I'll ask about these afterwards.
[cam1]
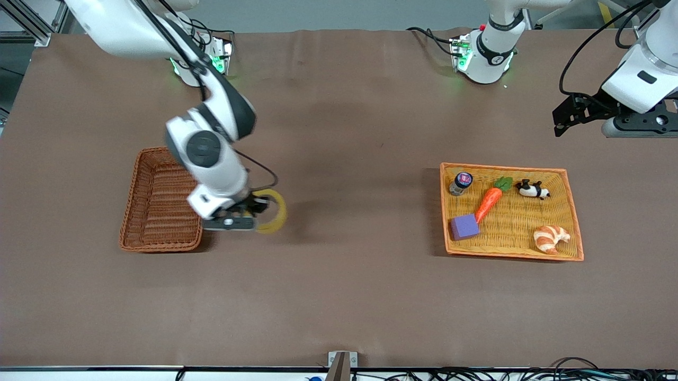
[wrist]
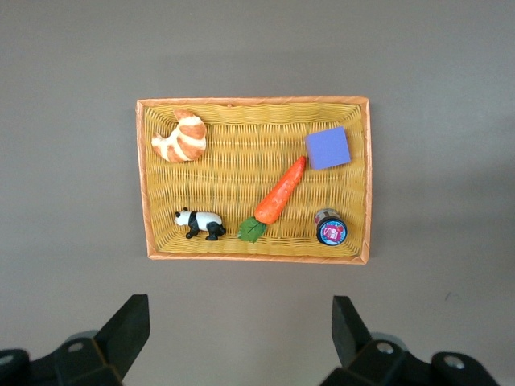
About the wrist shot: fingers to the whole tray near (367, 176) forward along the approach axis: 35.8 cm.
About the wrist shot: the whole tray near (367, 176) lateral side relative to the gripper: Right.
